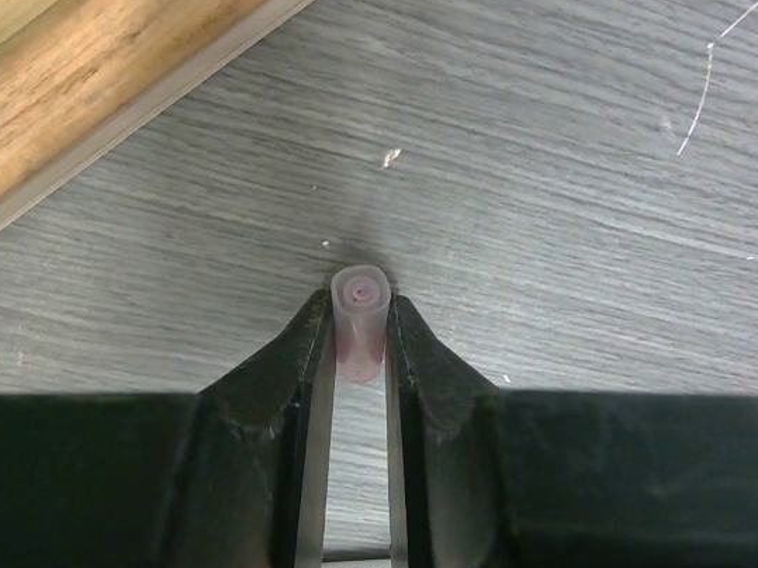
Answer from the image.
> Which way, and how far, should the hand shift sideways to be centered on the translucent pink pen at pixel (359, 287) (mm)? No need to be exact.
Around 1 millimetre right.
